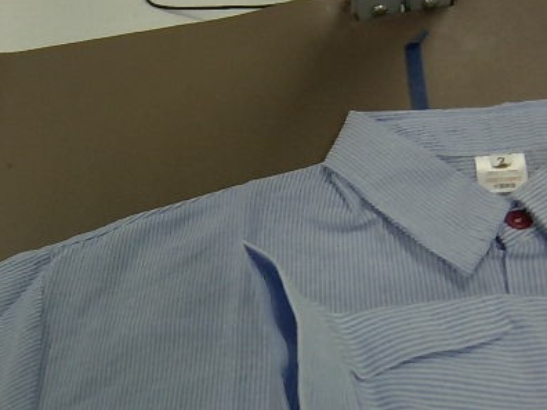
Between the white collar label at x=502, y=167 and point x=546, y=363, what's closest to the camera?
point x=546, y=363

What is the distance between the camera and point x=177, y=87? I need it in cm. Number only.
44.8

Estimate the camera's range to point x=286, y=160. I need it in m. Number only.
0.399

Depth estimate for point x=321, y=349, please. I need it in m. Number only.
0.306

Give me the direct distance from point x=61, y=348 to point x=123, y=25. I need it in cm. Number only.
41.4

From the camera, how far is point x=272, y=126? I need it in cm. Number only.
41.5

